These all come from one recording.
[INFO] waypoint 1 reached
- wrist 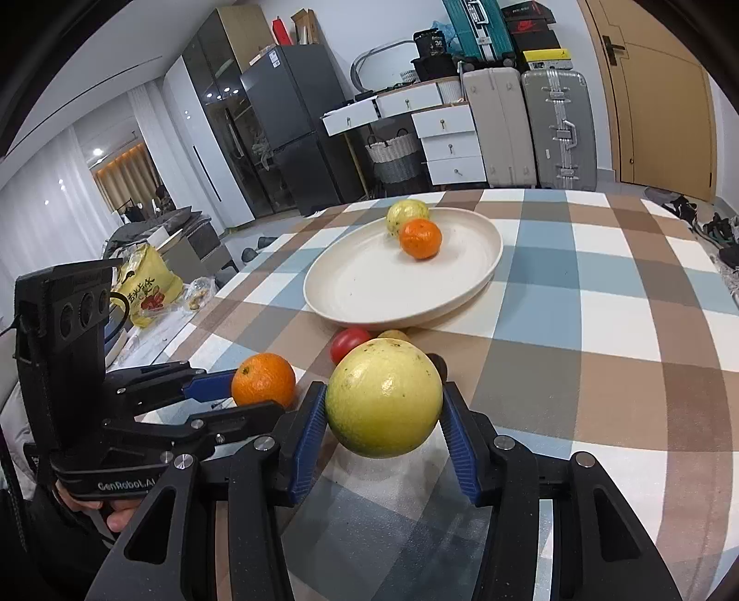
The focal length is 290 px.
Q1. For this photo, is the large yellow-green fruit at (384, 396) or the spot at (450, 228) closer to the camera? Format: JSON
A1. {"value": "large yellow-green fruit at (384, 396)"}

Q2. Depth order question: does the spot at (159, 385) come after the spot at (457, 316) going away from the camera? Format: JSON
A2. {"value": false}

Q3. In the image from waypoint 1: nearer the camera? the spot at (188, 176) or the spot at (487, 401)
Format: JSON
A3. {"value": "spot at (487, 401)"}

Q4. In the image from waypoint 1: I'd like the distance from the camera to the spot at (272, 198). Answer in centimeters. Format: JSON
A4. {"value_cm": 275.7}

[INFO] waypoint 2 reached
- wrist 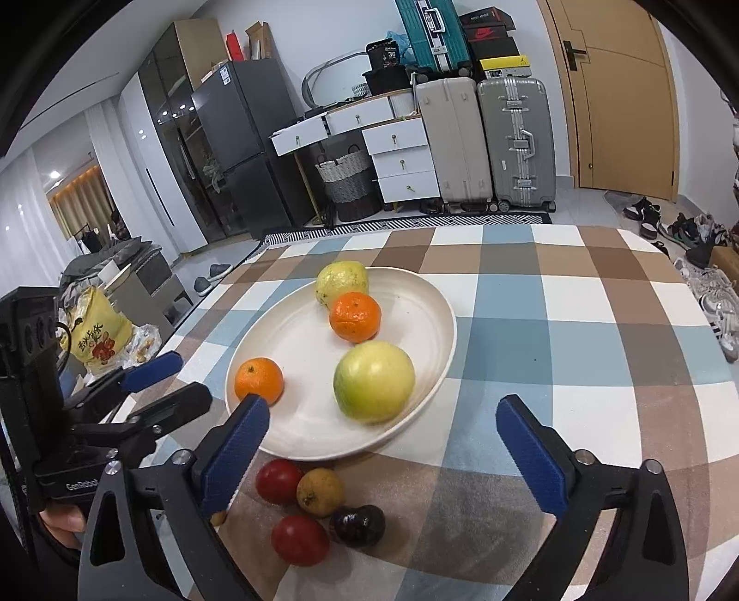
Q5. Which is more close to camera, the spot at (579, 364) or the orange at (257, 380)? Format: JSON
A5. {"value": "spot at (579, 364)"}

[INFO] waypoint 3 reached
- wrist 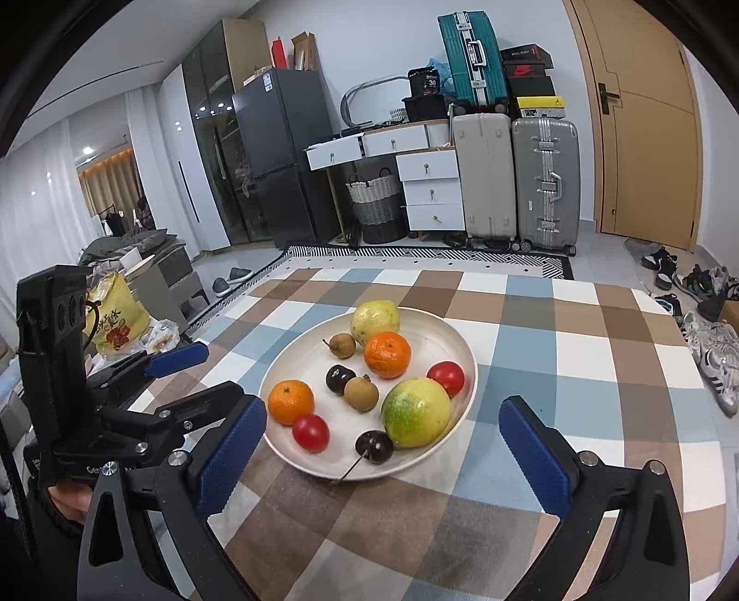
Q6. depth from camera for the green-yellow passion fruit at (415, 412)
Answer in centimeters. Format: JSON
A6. {"value_cm": 19.4}

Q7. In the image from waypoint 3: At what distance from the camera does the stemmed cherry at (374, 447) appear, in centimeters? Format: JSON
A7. {"value_cm": 19.8}

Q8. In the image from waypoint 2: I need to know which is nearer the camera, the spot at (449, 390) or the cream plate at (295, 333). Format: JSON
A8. {"value": "spot at (449, 390)"}

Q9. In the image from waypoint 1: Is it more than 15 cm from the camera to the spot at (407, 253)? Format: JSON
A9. {"value": true}

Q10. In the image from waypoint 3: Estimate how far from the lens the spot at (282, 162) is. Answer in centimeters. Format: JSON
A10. {"value_cm": 185.8}

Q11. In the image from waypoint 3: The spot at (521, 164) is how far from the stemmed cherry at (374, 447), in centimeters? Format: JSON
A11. {"value_cm": 158.4}

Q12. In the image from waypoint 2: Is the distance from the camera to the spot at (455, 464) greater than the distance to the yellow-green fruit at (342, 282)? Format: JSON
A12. {"value": false}

